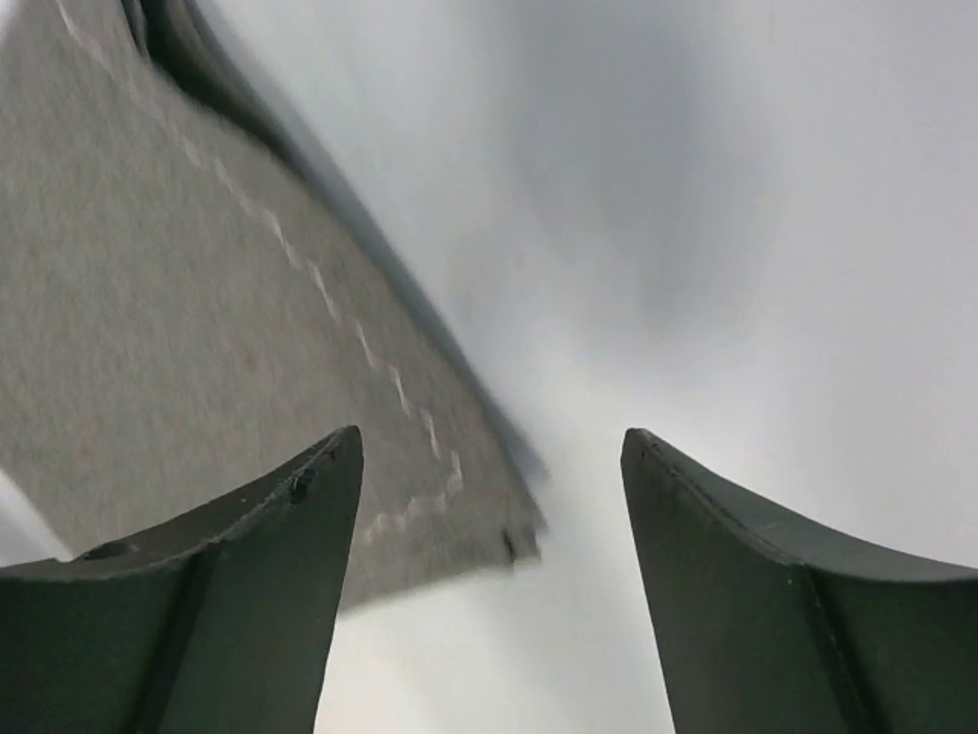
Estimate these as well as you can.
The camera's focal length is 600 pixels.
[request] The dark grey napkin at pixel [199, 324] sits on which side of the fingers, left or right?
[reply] left
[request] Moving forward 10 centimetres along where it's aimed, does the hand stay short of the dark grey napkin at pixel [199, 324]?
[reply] no
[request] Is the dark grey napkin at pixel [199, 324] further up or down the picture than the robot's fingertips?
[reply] up
